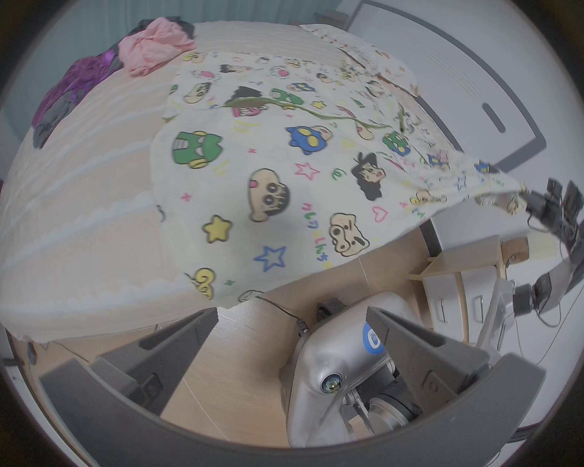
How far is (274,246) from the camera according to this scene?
136 millimetres

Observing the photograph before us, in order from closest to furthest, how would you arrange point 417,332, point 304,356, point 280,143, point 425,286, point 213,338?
point 417,332, point 280,143, point 304,356, point 213,338, point 425,286

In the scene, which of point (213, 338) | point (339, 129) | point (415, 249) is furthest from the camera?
point (415, 249)

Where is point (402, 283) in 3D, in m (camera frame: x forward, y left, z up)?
(0.681, -0.571, -0.258)

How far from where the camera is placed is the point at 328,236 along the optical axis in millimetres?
159

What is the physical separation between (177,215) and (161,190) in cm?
3.0

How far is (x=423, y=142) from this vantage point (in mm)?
253

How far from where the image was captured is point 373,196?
0.573 feet

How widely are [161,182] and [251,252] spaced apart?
0.328 ft

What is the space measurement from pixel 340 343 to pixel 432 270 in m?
0.642

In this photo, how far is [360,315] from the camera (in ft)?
1.085

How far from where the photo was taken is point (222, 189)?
0.119 m

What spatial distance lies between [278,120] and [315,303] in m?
0.560

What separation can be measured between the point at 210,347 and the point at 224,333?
0.236 ft

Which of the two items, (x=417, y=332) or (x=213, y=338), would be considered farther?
(x=213, y=338)

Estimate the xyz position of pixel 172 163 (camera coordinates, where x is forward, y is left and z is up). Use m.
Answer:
(0.114, 0.106, 0.063)

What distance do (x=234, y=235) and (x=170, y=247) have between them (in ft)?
0.174

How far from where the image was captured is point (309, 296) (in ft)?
1.804

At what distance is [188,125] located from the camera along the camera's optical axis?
0.421 ft

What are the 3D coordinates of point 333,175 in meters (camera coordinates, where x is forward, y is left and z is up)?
(0.158, -0.045, 0.062)

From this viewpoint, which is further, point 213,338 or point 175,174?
point 213,338

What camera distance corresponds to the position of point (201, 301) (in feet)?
0.430

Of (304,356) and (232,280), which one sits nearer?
(232,280)
